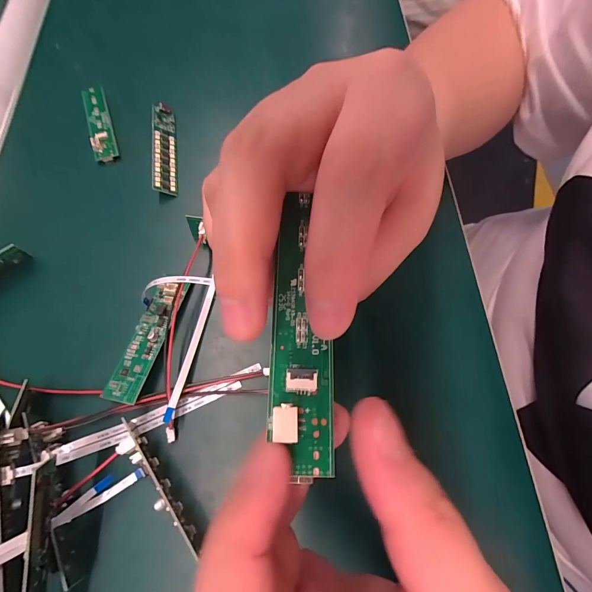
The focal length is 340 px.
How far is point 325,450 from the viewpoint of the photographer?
0.087 m

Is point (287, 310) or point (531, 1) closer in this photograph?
point (287, 310)

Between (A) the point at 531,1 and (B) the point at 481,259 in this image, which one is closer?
(A) the point at 531,1

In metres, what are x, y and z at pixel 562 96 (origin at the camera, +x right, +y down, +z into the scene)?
(0.175, -0.131, 0.222)

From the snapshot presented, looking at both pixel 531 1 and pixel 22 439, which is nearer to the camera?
pixel 22 439

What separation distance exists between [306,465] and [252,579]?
0.027 m

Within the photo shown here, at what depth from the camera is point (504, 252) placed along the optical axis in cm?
32.9

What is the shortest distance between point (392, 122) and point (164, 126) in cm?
24.5

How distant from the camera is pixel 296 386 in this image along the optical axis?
90mm

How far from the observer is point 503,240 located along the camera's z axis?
1.131 ft

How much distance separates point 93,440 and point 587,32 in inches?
13.96

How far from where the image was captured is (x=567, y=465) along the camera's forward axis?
0.196m

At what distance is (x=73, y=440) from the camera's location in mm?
179

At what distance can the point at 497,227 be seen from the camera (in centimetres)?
36.5

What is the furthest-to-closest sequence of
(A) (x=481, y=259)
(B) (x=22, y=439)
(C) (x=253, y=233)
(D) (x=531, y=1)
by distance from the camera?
(A) (x=481, y=259) > (D) (x=531, y=1) > (B) (x=22, y=439) > (C) (x=253, y=233)

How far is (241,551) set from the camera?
0.064 meters

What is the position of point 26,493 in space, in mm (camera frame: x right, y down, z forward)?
(-132, 97, 165)

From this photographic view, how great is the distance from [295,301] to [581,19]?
244 mm

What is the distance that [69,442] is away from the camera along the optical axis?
175mm

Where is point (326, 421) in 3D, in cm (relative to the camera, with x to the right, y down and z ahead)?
(0.8, 3.3, 8.9)

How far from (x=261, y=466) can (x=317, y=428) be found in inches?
0.74

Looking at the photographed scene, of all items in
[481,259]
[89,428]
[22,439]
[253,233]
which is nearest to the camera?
[253,233]

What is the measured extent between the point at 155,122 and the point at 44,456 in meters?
0.238
